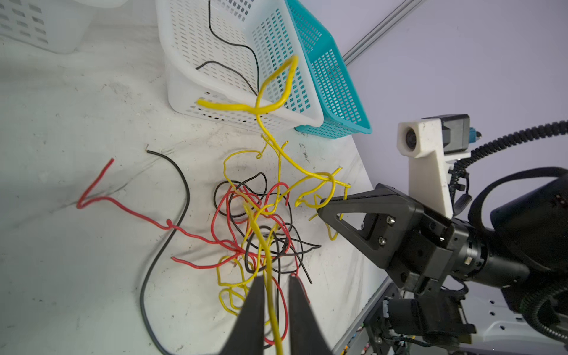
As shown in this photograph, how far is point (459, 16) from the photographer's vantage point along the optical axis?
59.1cm

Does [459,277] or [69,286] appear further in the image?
[459,277]

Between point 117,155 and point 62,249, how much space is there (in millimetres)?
92

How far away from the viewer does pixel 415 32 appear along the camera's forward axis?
66.7 cm

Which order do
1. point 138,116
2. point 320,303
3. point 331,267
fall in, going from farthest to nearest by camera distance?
point 331,267, point 320,303, point 138,116

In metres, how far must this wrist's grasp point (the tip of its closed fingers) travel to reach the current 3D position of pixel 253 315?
0.026

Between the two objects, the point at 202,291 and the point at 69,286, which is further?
the point at 202,291

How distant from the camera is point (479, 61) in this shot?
0.565m

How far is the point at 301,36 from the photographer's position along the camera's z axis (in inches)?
23.94

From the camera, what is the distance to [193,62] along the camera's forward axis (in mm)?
331

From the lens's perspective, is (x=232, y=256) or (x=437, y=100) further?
(x=437, y=100)

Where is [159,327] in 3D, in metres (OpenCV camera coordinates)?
(-0.112, 0.135, 0.188)

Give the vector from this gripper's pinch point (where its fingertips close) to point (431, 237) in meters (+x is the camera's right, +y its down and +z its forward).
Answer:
(0.133, 0.000, 0.079)

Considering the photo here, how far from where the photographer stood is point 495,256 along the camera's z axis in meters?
0.189

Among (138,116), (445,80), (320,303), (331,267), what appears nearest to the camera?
(138,116)

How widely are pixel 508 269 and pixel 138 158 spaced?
1.295ft

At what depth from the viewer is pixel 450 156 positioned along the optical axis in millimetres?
174

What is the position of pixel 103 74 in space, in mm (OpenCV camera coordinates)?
(-206, -111, 236)

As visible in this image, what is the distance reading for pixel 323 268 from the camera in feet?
1.226

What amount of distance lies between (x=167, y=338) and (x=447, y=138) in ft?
1.008

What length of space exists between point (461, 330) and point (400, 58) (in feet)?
2.410

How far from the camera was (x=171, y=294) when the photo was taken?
0.203 meters

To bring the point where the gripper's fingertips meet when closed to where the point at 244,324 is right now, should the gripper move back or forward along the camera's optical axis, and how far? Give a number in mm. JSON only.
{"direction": "back", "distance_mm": 28}

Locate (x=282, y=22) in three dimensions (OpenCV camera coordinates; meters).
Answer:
(0.008, -0.303, 0.425)

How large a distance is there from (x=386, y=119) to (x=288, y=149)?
49.7 cm

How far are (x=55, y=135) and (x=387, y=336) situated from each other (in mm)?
596

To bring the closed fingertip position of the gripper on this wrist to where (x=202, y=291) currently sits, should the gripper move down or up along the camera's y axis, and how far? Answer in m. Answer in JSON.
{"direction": "down", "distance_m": 0.071}
